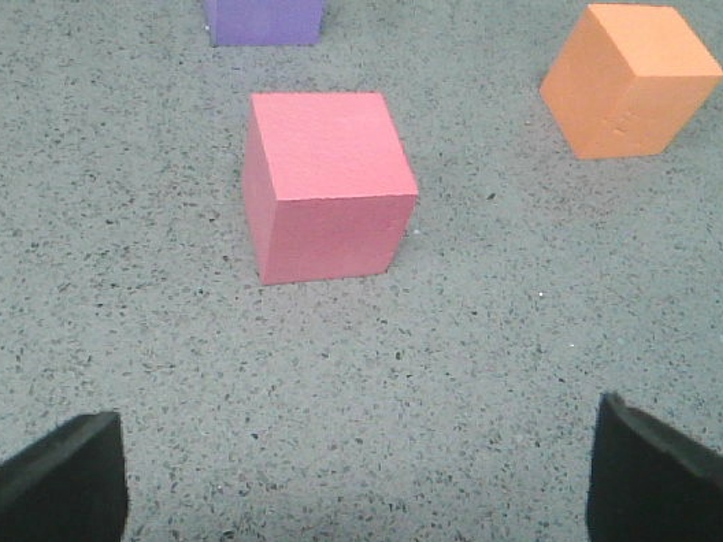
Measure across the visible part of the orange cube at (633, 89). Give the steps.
True span ≈ 8.4 cm
Endpoints: (568, 35), (681, 128)
Span in the image = √((681 − 568)² + (128 − 35)²) = 146 px
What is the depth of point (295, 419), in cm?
26.9
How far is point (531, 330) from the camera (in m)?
0.318
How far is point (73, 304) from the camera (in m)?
0.276
